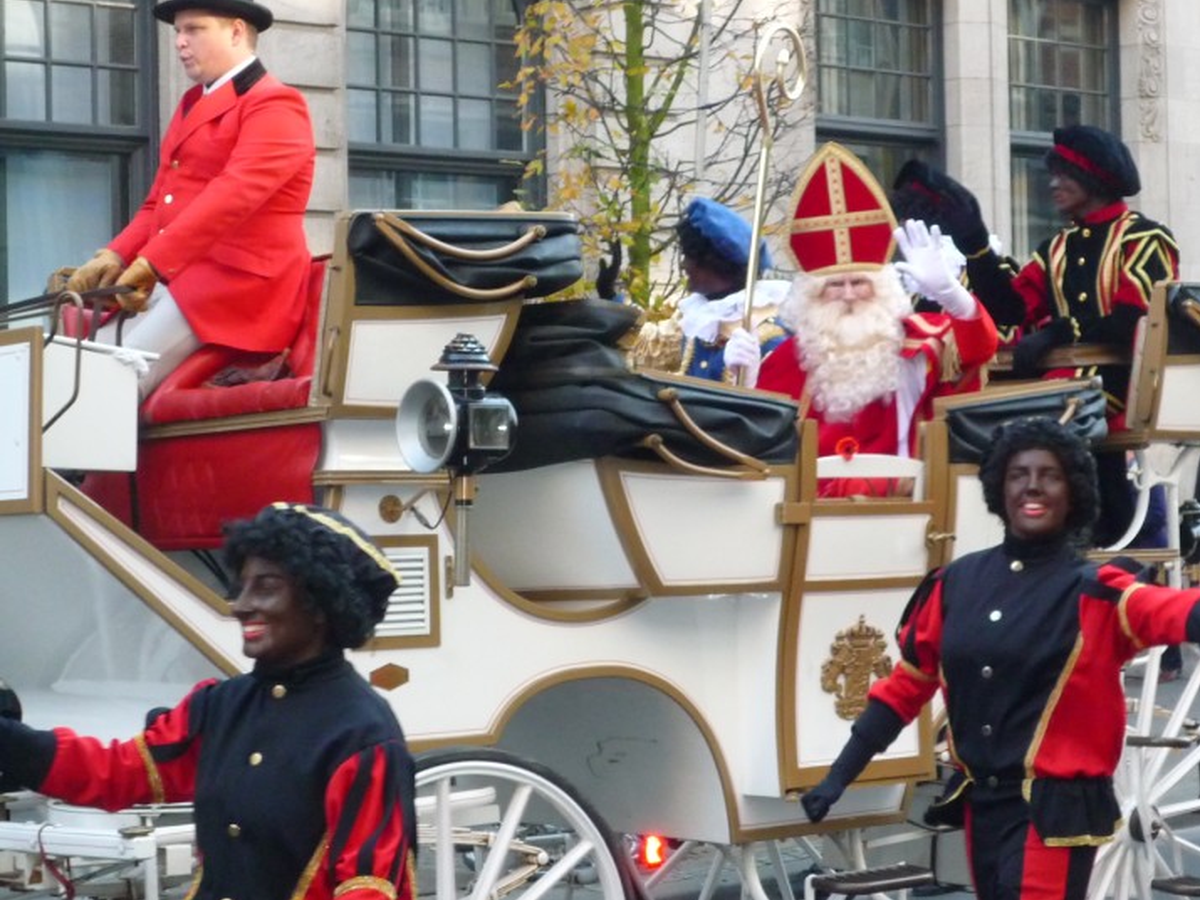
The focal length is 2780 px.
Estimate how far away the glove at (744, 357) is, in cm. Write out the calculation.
Endpoints: (741, 326), (741, 386)
True size: about 16.3 cm
Size in the image = 386 - 326 = 60 px
Distance from the camera = focal length * true size / size in the image = 2780 * 16.3 / 60 = 755.2 cm
